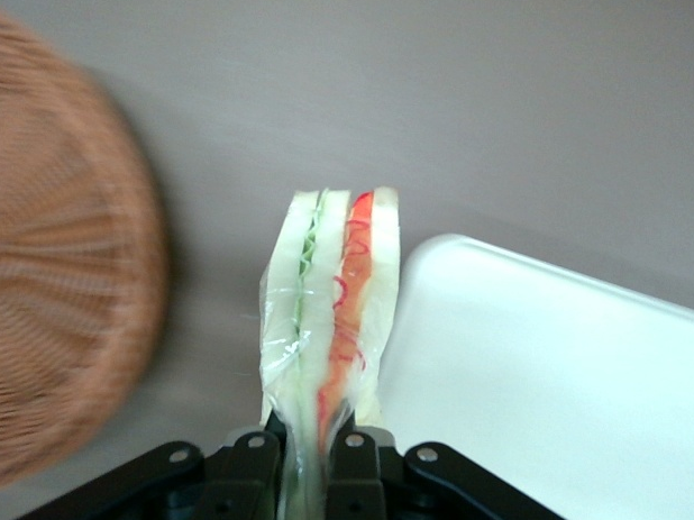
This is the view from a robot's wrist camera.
Could you estimate how far the basket at <67, 273> is from the camera in centimetres? Digits only. 28.6
Check: the wrapped wedge at <328, 329> nearer than 7.3 centimetres to camera? no
Estimate the depth separation of the tray at <550, 385> relative to pixel <283, 419>. In centimetres, please. Digits only. 19.1
Has pixel <416, 418> got more than 80 centimetres of space between it and the camera? no
